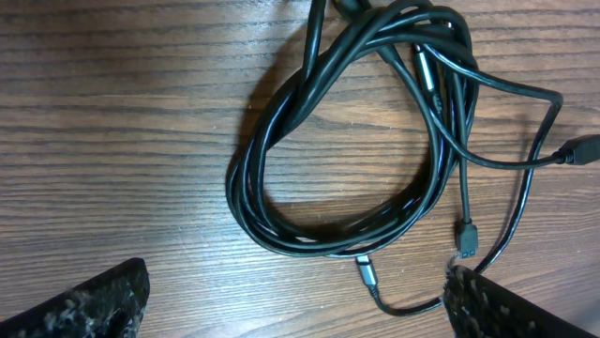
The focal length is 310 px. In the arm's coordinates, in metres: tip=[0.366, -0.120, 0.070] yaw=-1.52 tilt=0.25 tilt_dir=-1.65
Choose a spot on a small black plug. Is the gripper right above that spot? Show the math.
Small black plug: at (579, 149)
Where the gripper would land: (267, 179)
Offset right in the picture ≈ 0.192 m
Offset up in the picture ≈ 0.000 m
Picture right, in the arm's axes = (cos(yaw), sin(yaw)) = (cos(-1.52), sin(-1.52)) = (0.051, -0.999)
Picture up, in the arm's axes = (-sin(yaw), cos(yaw)) = (0.999, 0.051)
Move = offset right × picture right + offset up × picture up = 0.192 × (0.051, -0.999) + 0.000 × (0.999, 0.051) = (0.010, -0.192) m
Goal = tip + move = (0.366, -0.120) + (0.010, -0.192) = (0.376, -0.312) m
Distance to move = √(0.010² + (-0.192)²) = 0.192 m
Lined up (within 0.02 m)? 0.192 ≥ 0.02, so no
